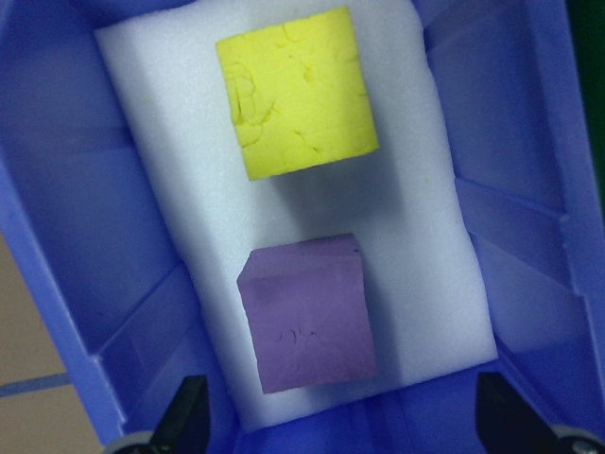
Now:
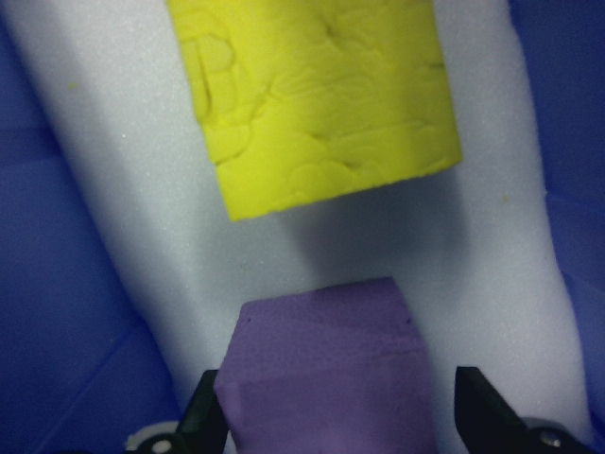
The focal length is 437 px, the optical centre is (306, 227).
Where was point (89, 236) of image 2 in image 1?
[151, 200]
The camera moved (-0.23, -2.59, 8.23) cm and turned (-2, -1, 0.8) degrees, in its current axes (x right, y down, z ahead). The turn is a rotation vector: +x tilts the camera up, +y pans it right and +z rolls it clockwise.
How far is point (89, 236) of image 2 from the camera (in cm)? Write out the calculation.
In image 1: (151, 200)
Lens distortion: small
Corrected for the turn = (151, 200) rotated by (2, 1, -0.8) degrees = (159, 187)
Disparity in x = 159 - 89 = 70 px
Pixels from centre = 159 - 306 = -147 px
Depth = (focal length * move right - pixels from centre * move ahead) / disparity = (437 * (-0.23) - (-147) * 8.23) / 70 = (-100.51 - (-1209.81)) / 70 = 1109.3 / 70 = 15.8 cm
